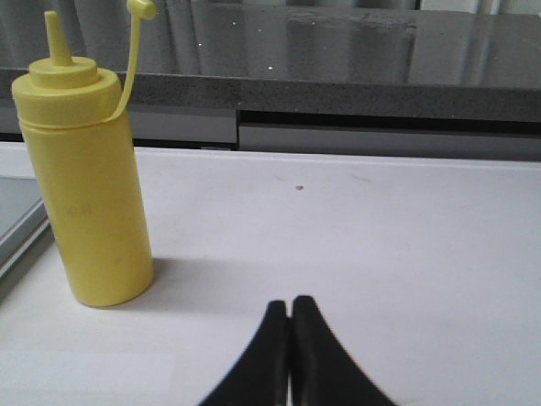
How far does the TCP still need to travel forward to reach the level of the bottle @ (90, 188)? 17.2 centimetres
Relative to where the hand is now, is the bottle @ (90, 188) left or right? left
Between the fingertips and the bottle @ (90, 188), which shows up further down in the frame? the fingertips
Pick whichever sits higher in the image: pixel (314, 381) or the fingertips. the fingertips
